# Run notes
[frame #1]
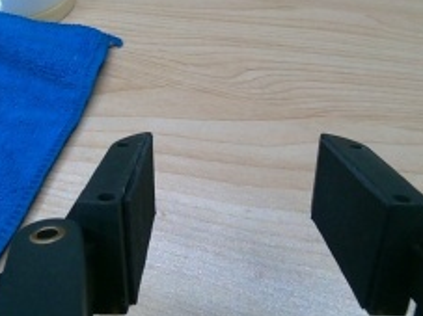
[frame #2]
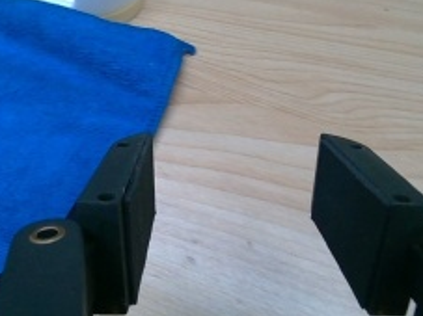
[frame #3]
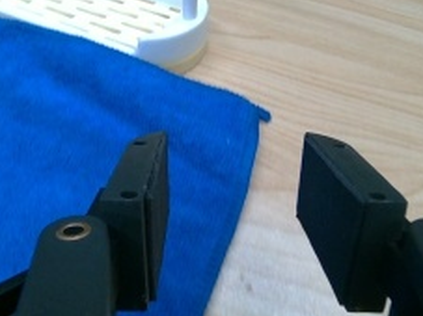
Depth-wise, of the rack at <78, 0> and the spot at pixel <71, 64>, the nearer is the spot at pixel <71, 64>.
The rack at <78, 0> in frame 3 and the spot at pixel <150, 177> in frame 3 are 193 mm apart.
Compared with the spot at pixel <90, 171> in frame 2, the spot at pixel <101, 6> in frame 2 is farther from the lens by 61 mm.
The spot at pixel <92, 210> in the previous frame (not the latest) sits 72 mm from the camera.
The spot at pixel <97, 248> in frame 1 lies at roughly 75 mm from the camera.
